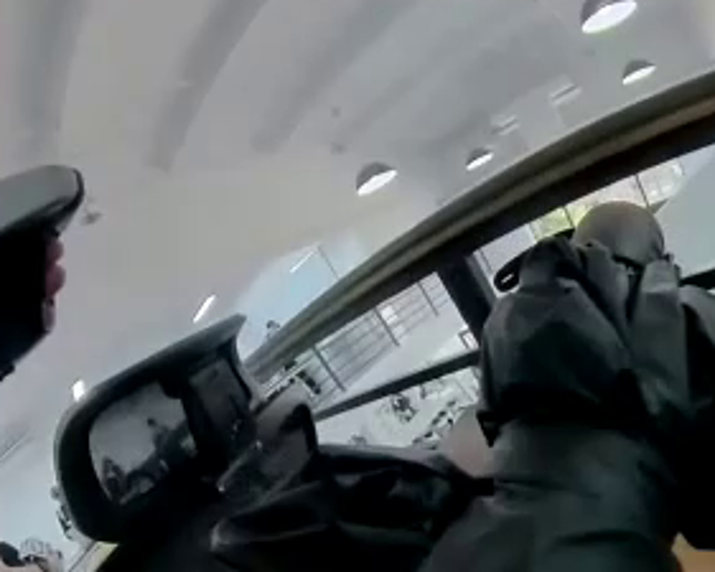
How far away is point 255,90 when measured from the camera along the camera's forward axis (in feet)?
13.293

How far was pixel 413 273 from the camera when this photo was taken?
626 millimetres

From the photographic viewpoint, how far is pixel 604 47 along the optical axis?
14.990 feet

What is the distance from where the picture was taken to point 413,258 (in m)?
0.605

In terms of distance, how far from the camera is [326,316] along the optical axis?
0.797m
